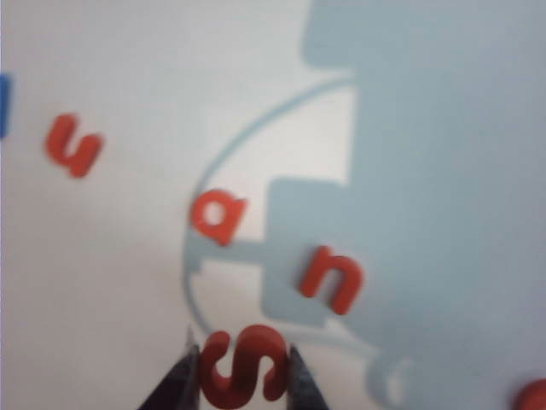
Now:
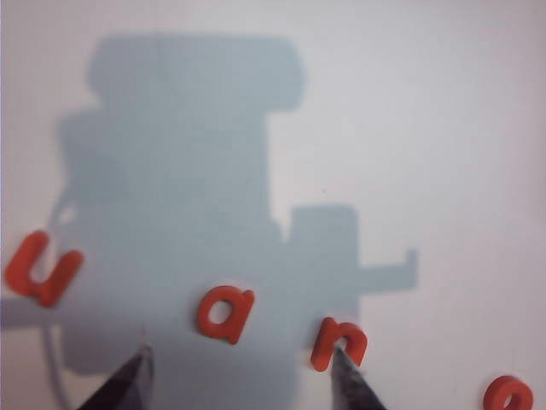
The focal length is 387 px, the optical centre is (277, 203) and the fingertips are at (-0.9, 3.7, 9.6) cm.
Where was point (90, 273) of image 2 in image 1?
[107, 156]
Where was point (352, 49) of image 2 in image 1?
out of view
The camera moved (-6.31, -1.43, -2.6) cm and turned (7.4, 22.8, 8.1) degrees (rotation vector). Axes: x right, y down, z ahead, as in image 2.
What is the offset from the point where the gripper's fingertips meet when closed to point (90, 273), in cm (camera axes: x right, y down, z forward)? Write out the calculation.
Match in image 1: (107, 156)
Lens distortion: small
Corrected for the turn = (107, 156) rotated by (-7.4, -22.8, -8.1) degrees = (-133, 245)
Shift in x = -133 − 90 = -223 px
Pixels from centre = -133 − 277 = -410 px
Depth = (focal length × move right − pixels from centre × move ahead) ÷ shift = (387 × (-6.31) − (-410) × (-2.6)) ÷ (-223) = (-2441.97 − 1066) ÷ (-223) = -3507.97 ÷ (-223) = 15.7 cm
Right of the camera = (x − centre x) × depth ÷ focal length = (90 − 277) × 15.7 ÷ 387 = -7.6 cm
Down from the camera = (y − centre y) × depth ÷ focal length = (273 − 203) × 15.7 ÷ 387 = 2.8 cm
From the fingertips = (right, down, depth) − fingertips = (-7.6, 2.8, 15.7) − (-0.9, 3.7, 9.6) = (-6.7, -0.9, 6.1) cm
If I closed now, would that point be between the fingertips? no
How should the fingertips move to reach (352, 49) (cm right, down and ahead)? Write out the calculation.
Match in image 1: out of view, so can't triangulate
Estimated depth ≈ 17.3 cm
Right of the camera = (x − centre x) × depth ÷ focal length = (352 − 277) × 17.3 ÷ 387 = 3.4 cm
Down from the camera = (y − centre y) × depth ÷ focal length = (49 − 203) × 17.3 ÷ 387 = -6.9 cm
From the fingertips = (right, down, depth) − fingertips = (3.4, -6.9, 17.3) − (-0.9, 3.7, 9.6) = (4.3, -10.6, 7.7) cm
If I closed now, would that point be between the fingertips? no
